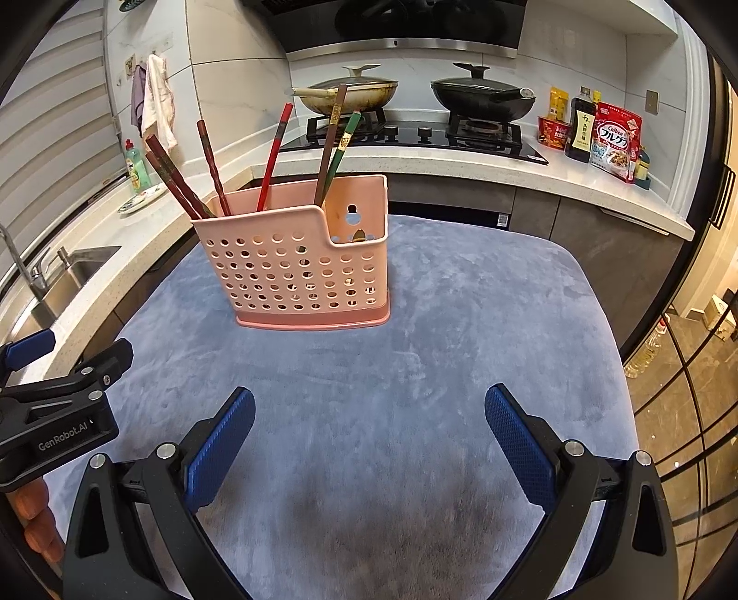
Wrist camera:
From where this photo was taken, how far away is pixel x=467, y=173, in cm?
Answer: 56.0 cm
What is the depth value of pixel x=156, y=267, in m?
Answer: 0.433 m
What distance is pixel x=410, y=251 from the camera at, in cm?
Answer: 40.8 cm
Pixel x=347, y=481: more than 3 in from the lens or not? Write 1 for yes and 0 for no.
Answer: 1
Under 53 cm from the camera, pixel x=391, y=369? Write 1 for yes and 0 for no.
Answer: 1
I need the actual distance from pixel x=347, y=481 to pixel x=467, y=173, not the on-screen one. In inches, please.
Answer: 24.2 in
